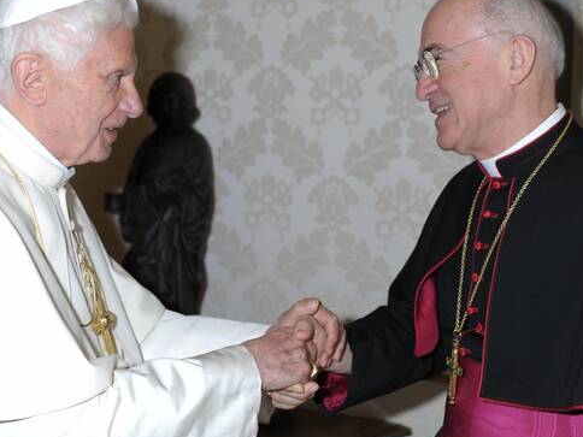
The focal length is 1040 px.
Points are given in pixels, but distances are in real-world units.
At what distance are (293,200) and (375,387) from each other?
4.68 ft

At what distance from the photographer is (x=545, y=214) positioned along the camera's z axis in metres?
2.37

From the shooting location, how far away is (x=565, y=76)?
10.9ft

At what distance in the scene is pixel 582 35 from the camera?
10.7 feet

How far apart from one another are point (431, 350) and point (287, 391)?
1.45ft

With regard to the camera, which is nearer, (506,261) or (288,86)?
(506,261)

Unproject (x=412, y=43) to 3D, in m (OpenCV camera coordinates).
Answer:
(0.43, -0.63, 3.73)

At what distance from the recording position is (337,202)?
3.94m

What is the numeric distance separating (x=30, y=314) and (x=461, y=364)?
3.44ft

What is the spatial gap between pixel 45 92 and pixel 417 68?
898mm

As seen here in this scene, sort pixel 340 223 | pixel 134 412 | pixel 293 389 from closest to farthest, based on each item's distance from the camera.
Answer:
pixel 134 412 → pixel 293 389 → pixel 340 223

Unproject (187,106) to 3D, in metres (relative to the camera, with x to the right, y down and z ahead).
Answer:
(-0.42, -0.45, 4.14)

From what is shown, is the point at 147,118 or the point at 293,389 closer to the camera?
the point at 293,389

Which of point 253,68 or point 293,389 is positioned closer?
point 293,389

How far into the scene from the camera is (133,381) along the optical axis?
2.09 meters

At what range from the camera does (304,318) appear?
2.62 m

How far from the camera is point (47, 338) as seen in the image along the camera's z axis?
2042mm

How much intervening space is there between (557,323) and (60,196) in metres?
1.18

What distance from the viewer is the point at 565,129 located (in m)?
2.46

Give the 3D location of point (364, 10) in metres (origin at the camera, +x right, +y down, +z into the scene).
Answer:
(0.27, -0.77, 3.82)

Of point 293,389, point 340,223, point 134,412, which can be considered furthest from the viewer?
point 340,223

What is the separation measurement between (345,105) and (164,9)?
94cm

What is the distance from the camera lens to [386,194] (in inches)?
151
